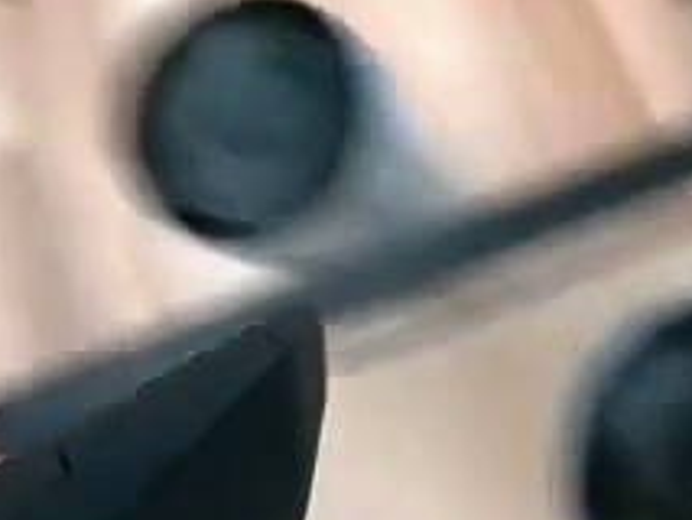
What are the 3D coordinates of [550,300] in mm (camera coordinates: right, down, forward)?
(64, 13, 321)

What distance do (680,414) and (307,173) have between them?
0.098 m

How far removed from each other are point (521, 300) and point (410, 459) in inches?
2.68

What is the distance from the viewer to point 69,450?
0.256ft

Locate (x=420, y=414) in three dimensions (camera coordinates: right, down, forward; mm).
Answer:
(24, 46, 326)

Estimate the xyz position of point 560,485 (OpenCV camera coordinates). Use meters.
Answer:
(0.065, 0.067, 0.314)

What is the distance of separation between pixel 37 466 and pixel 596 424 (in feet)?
0.363

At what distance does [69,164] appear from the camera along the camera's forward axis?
409mm

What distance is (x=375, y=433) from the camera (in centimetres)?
32.8

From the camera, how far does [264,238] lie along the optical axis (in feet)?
0.748

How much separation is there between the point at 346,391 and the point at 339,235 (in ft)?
0.335

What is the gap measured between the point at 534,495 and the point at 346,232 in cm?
12.0

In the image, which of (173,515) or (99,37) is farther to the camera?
(99,37)

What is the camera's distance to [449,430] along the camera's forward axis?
1.061 ft

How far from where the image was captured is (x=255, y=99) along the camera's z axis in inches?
9.14

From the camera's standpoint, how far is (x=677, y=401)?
16.3cm

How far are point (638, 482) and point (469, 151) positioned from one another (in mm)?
226

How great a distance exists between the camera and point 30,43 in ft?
1.374

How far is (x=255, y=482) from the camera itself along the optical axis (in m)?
0.090
